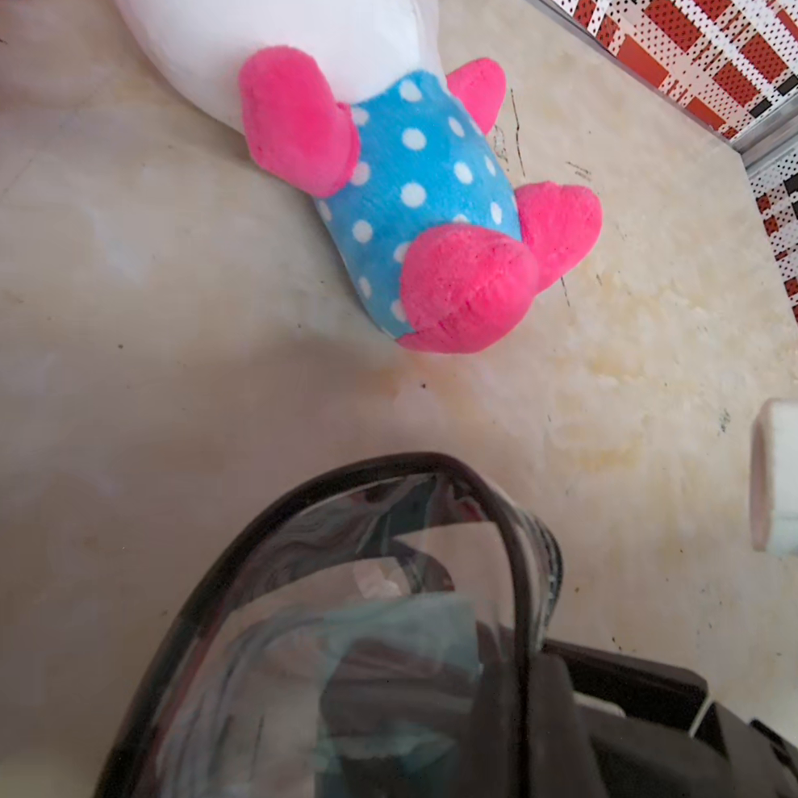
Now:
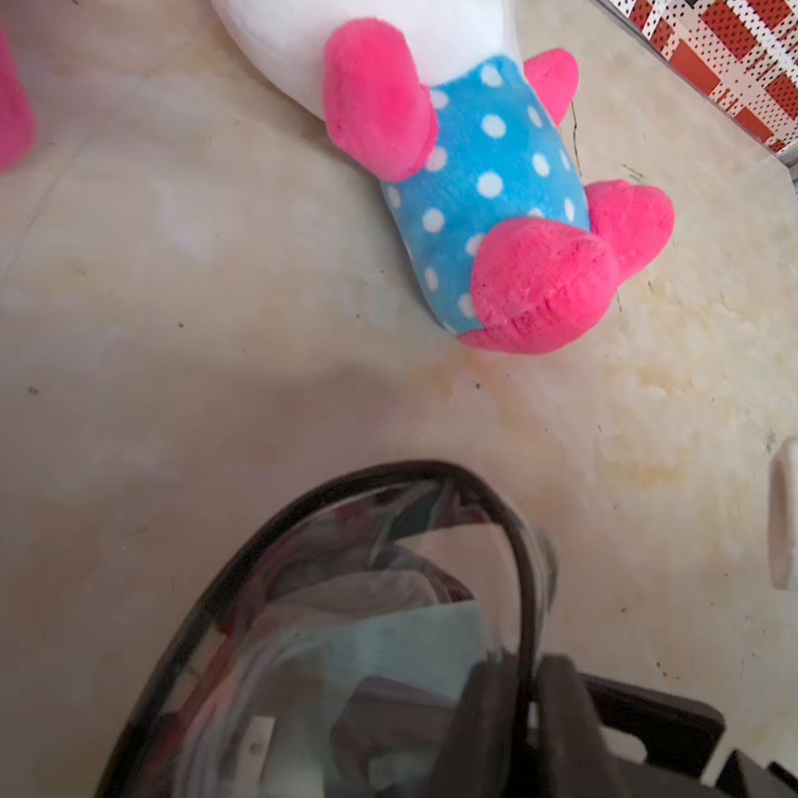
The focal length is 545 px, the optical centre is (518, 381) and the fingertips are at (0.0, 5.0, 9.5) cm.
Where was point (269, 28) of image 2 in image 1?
[187, 58]
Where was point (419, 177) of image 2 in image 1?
[346, 191]
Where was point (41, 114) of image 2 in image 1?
out of view
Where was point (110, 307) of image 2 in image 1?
[49, 332]
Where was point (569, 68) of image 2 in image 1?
[495, 76]
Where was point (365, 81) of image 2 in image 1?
[279, 105]
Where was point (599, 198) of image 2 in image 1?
[529, 200]
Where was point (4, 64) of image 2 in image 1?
out of view
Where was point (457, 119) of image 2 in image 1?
[379, 134]
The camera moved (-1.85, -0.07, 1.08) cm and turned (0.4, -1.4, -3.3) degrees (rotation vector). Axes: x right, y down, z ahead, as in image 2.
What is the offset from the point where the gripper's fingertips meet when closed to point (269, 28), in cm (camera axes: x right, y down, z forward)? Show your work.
Match in image 1: (187, 58)
Lens distortion: small
Without the rotation = (187, 58) rotated by (-0.4, 1.4, 3.3) degrees = (225, 50)
Disparity in x = 225 - 269 = -44 px
Pixels from centre = 225 - 518 = -293 px
Depth = (focal length × move right - pixels from centre × move ahead) / disparity = (545 × (-1.85) - (-293) × 1.08) / (-44) = (-1008.25 - (-316.44)) / (-44) = -691.81 / (-44) = 15.7 cm
Right of the camera ≈ -7.2 cm
Down from the camera ≈ -9.5 cm
From the fingertips = (right, down, depth) - fingertips = (-7.2, -9.5, 15.7) - (0.0, 5.0, 9.5) = (-7.2, -14.5, 6.2) cm
If I closed now, would that point be between the fingertips? no
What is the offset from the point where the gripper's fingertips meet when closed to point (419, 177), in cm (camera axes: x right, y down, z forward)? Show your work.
Match in image 1: (346, 191)
Lens distortion: small
Without the rotation = (346, 191) rotated by (-0.4, 1.4, 3.3) degrees = (372, 187)
Disparity in x = 372 - 419 = -47 px
Pixels from centre = 372 - 518 = -146 px
Depth = (focal length × move right - pixels from centre × move ahead) / disparity = (545 × (-1.85) - (-146) × 1.08) / (-47) = (-1008.25 - (-157.68)) / (-47) = -850.57 / (-47) = 18.1 cm
Right of the camera ≈ -3.3 cm
Down from the camera ≈ -6.4 cm
From the fingertips = (right, down, depth) - fingertips = (-3.3, -6.4, 18.1) - (0.0, 5.0, 9.5) = (-3.3, -11.4, 8.6) cm
If I closed now, would that point be between the fingertips? no
